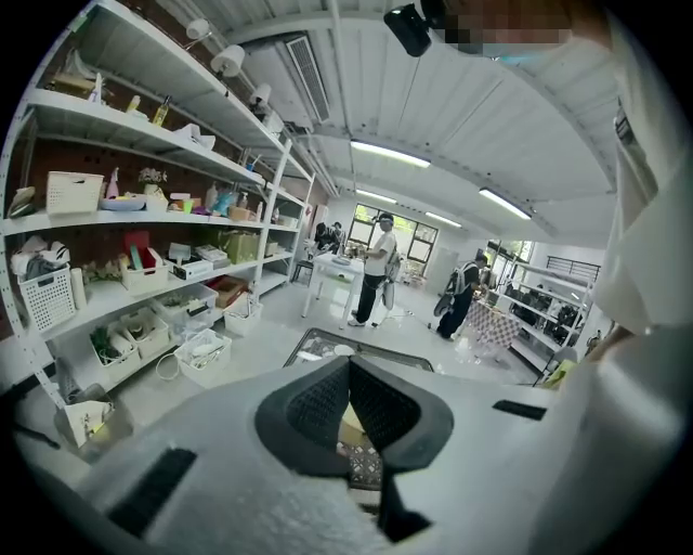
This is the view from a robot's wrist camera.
- What distance separates the surface at x=389, y=306 from the camera, in m?
= 2.18
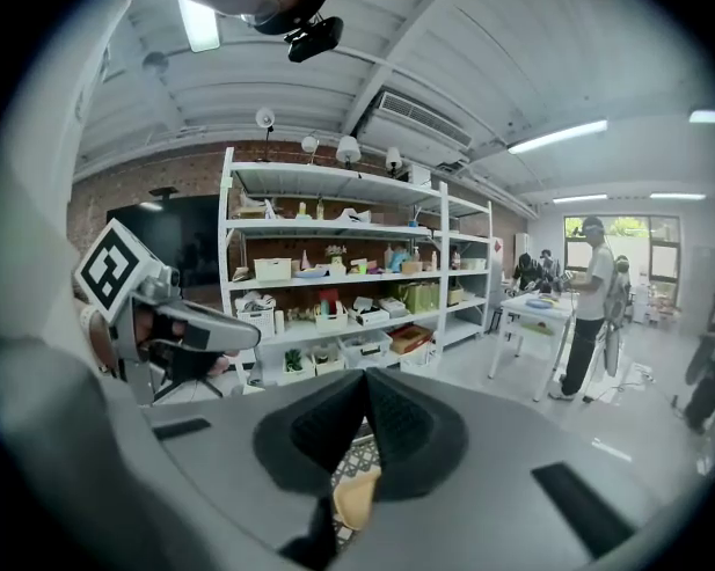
- What distance separates the surface at x=436, y=207 from the camera, in m?
= 2.18
